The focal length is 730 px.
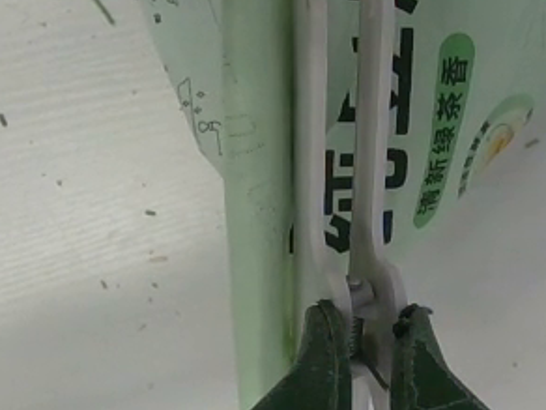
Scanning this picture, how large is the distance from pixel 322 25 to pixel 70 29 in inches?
8.38

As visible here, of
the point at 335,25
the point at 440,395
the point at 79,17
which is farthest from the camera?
the point at 79,17

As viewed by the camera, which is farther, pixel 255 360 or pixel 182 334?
pixel 182 334

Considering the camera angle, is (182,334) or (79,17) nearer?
(79,17)

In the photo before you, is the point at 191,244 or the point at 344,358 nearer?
the point at 344,358

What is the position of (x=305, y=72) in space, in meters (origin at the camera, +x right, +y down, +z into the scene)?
(0.007, -0.026, 0.147)

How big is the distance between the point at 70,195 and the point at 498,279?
20.1cm

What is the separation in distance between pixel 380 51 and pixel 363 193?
3.0 centimetres

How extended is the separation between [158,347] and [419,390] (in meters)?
0.270

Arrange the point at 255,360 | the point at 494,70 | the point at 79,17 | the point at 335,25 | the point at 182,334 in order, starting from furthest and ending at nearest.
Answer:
the point at 182,334 → the point at 79,17 → the point at 494,70 → the point at 255,360 → the point at 335,25

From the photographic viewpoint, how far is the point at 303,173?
0.156 m

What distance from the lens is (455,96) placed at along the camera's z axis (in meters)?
0.196

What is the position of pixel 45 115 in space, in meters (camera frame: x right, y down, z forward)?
(-0.097, -0.038, 0.336)

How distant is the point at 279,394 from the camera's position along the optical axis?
0.097 m

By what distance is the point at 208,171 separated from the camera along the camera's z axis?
33.8 cm

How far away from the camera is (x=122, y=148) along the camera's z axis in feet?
1.107

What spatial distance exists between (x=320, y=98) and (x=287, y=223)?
3.1 centimetres

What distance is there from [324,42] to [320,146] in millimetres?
21

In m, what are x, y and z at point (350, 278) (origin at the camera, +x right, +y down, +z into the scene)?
(0.017, 0.015, 0.153)

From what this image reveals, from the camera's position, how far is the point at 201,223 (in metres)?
0.342

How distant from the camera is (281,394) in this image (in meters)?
0.097

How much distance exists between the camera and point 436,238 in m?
0.339

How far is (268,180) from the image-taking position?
15.9 centimetres
